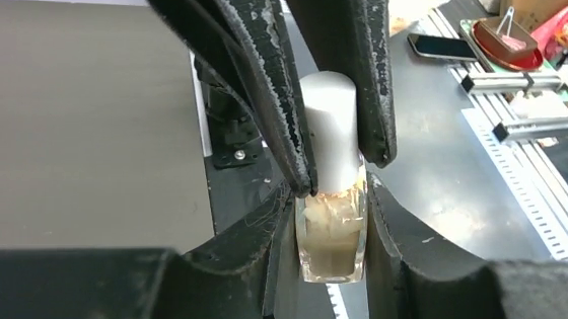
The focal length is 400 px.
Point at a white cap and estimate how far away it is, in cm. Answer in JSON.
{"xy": [328, 90], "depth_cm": 9.5}
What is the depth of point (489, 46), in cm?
150.6
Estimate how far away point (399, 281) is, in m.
0.059
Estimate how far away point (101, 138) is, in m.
0.511
